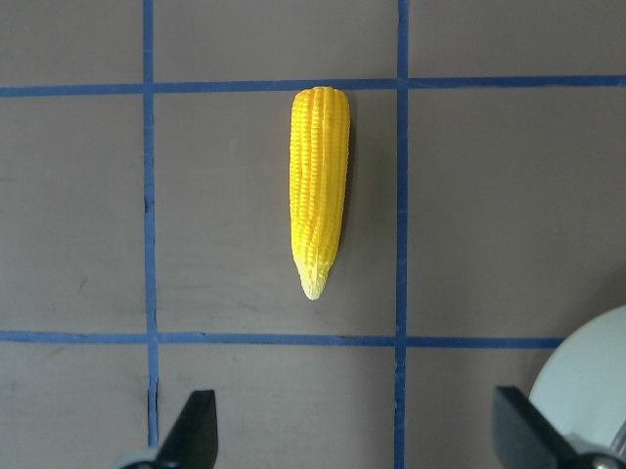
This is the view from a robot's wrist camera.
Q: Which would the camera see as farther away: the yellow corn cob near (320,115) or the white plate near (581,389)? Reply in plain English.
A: The yellow corn cob.
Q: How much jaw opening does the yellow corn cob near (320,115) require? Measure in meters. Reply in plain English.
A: Around 0.048 m, I'd say.
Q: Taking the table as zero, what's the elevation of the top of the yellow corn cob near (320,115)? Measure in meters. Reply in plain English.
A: Its top is 0.038 m up.
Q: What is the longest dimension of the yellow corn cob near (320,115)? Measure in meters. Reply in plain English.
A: Maybe 0.186 m.
